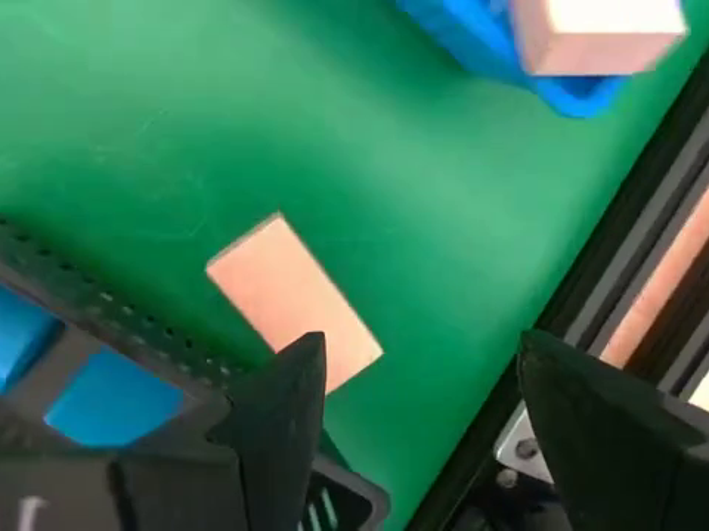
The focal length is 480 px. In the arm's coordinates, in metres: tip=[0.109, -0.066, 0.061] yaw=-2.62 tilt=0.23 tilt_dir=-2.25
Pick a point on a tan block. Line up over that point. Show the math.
Tan block: pixel (584, 37)
Going straight down, the gripper lands at: (365, 271)
Error right in the picture ~ 0.033 m
Error up in the picture ~ 0.067 m
Picture right, in the arm's axes = (cos(yaw), sin(yaw)) = (cos(-2.62), sin(-2.62)) = (-0.867, -0.498)
Picture up, in the arm's axes = (-sin(yaw), cos(yaw)) = (0.498, -0.867)
Move = error right * picture right + error up * picture up = 0.033 * (-0.867, -0.498) + 0.067 * (0.498, -0.867) = (0.005, -0.075) m
Target = tip + move = (0.109, -0.066) + (0.005, -0.075) = (0.114, -0.141) m
Length of the move = sqrt(0.005**2 + (-0.075)**2) = 0.075 m
Lined up before moving (within 0.02 m)? 0.075 >= 0.02, so no
